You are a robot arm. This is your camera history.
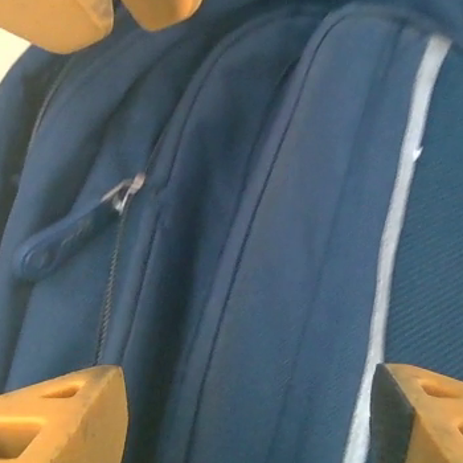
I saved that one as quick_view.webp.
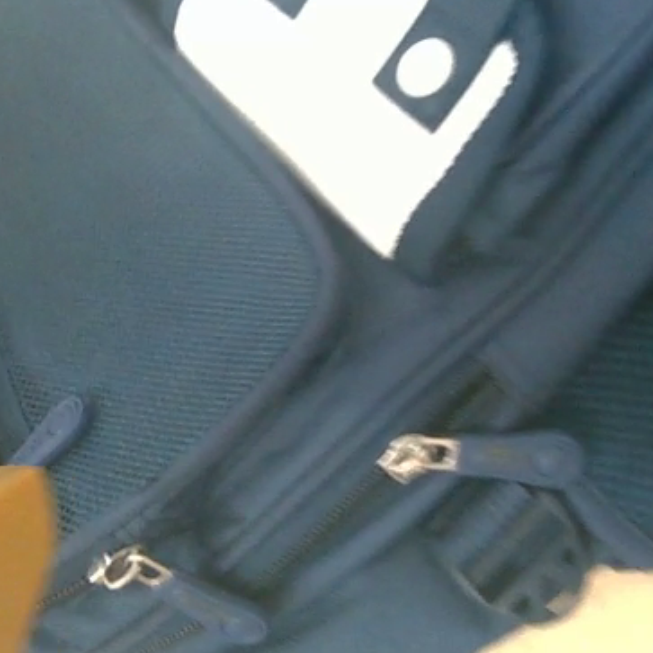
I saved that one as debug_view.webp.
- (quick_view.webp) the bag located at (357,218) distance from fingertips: 93 mm
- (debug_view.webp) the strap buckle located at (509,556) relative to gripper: right by 32 mm, down by 68 mm and forward by 48 mm
